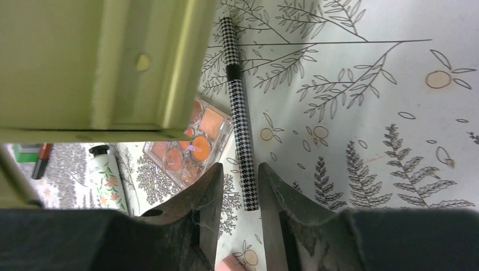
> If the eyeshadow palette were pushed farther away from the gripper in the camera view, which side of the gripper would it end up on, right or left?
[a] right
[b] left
[b]
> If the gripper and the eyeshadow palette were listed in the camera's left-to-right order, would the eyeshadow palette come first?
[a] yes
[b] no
[a]
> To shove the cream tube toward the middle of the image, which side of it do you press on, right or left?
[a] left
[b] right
[a]
